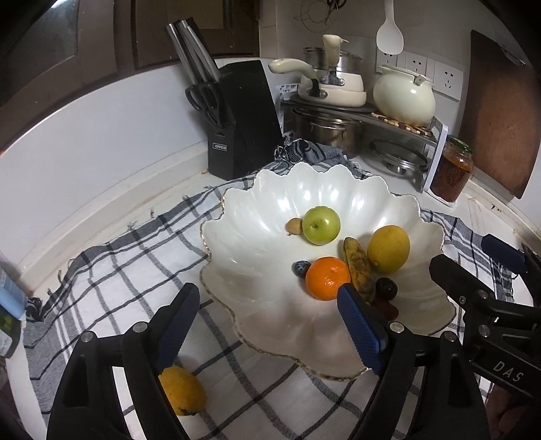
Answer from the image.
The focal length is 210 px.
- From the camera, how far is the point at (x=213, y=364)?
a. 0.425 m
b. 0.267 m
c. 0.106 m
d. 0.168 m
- d
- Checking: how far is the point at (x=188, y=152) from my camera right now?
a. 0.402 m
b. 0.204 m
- a
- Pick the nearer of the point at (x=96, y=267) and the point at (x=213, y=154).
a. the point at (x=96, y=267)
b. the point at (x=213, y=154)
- a
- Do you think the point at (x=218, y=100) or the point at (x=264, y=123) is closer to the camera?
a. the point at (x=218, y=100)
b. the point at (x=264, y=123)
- a
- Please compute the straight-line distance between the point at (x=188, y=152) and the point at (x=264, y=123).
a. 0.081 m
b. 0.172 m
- b
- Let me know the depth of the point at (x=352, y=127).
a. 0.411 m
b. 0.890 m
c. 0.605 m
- a
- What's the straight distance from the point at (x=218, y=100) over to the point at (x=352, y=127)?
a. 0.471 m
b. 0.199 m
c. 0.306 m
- c
